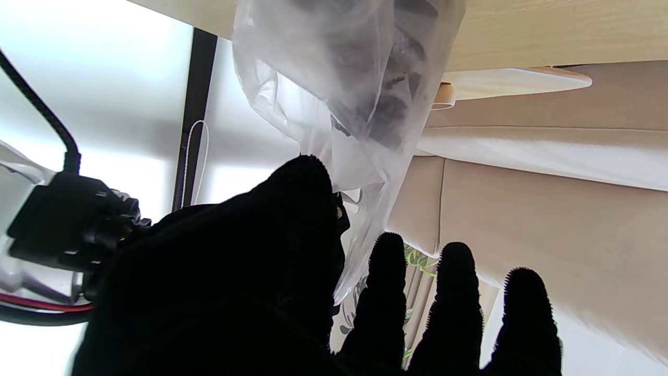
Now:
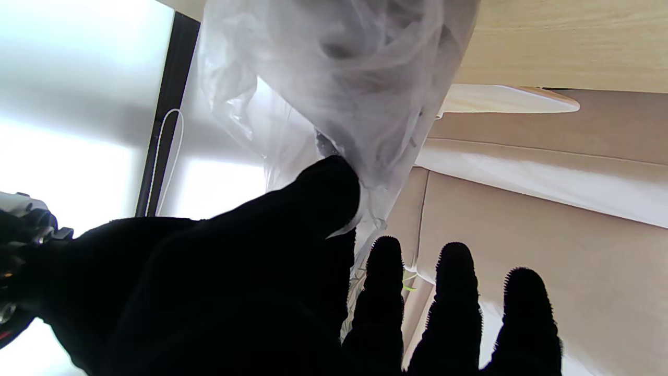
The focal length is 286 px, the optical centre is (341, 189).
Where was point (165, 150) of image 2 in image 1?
[193, 159]
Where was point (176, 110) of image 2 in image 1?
[201, 122]
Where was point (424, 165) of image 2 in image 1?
[439, 153]
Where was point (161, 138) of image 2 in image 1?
[189, 148]
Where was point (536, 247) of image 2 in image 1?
[558, 225]
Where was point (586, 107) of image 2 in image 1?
[599, 81]
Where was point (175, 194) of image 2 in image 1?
[205, 199]
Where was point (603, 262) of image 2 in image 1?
[627, 235]
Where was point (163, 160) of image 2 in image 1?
[192, 168]
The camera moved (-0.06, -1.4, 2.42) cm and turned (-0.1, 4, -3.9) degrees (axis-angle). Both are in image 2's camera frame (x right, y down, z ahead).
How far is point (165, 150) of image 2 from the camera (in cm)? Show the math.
Match in image 1: (193, 159)
Lens distortion: small
Without the rotation = (193, 159) rotated by (0.1, -4, 3.9) degrees = (169, 146)
Shift in x = 169 - 165 = 4 px, too small to triangulate
Depth ≈ 86.4 cm
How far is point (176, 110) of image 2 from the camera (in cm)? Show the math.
Match in image 1: (201, 122)
Lens distortion: small
Without the rotation = (201, 122) rotated by (0.1, -4, 3.9) degrees = (180, 109)
Shift in x = 180 - 176 = 4 px, too small to triangulate
Depth ≈ 83.9 cm
